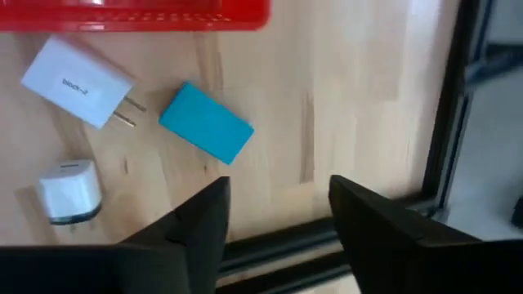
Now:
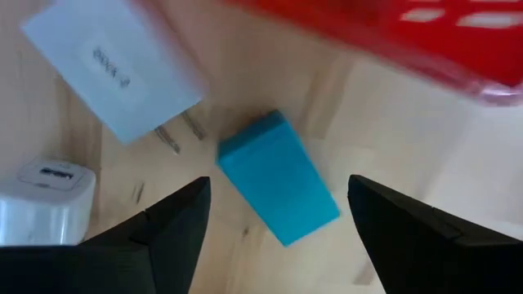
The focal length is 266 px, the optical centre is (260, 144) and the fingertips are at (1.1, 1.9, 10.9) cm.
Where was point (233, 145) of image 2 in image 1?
[164, 107]
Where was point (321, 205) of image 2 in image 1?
[239, 129]
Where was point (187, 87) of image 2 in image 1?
[119, 82]
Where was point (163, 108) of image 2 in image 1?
[111, 98]
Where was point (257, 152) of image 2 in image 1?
[179, 106]
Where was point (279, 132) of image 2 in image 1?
[186, 91]
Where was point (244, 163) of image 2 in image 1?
[176, 116]
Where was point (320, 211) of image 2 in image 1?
[240, 133]
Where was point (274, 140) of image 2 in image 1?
[186, 96]
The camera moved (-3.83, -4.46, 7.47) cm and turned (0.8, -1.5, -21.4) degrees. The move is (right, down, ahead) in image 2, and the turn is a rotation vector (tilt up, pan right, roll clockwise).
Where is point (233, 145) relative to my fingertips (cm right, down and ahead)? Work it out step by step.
Match in image 1: (164, 107)
Lens distortion: small
Corrected for the turn = (164, 107) rotated by (-0.8, 1.5, 21.4) degrees = (191, 80)
Shift in y = 80 − 145 = -65 px
Pixels from centre = 80 − 144 = -64 px
Depth = (focal length × move down − pixels from centre × move ahead) ÷ shift = (266 × (-4.46) − (-64) × 7.47) ÷ (-65) = (-1186.36 − (-478.08)) ÷ (-65) = -708.28 ÷ (-65) = 10.9 cm
Right of the camera = (x − centre x) × depth ÷ focal length = (233 − 260) × 10.9 ÷ 266 = -1.1 cm
Down from the camera = (y − centre y) × depth ÷ focal length = (145 − 144) × 10.9 ÷ 266 = 0.0 cm
From the fingertips = (right, down, depth) − fingertips = (-1.1, 0.0, 10.9) − (1.1, 1.9, 10.9) = (-2.2, -1.9, 0.0) cm
Between the fingers? maybe
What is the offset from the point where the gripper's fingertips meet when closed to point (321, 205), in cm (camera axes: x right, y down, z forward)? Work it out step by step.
Match in image 1: (239, 129)
Lens distortion: small
Corrected for the turn = (239, 129) rotated by (-0.8, 1.5, 21.4) degrees = (252, 127)
Shift in y = 127 − 205 = -78 px
Pixels from centre = 127 − 144 = -17 px
Depth = (focal length × move down − pixels from centre × move ahead) ÷ shift = (266 × (-4.46) − (-17) × 7.47) ÷ (-78) = (-1186.36 − (-126.99)) ÷ (-78) = -1059.37 ÷ (-78) = 13.6 cm
Right of the camera = (x − centre x) × depth ÷ focal length = (321 − 260) × 13.6 ÷ 266 = 3.1 cm
Down from the camera = (y − centre y) × depth ÷ focal length = (205 − 144) × 13.6 ÷ 266 = 3.1 cm
From the fingertips = (right, down, depth) − fingertips = (3.1, 3.1, 13.6) − (1.1, 1.9, 10.9) = (2.0, 1.2, 2.7) cm
Between the fingers? no
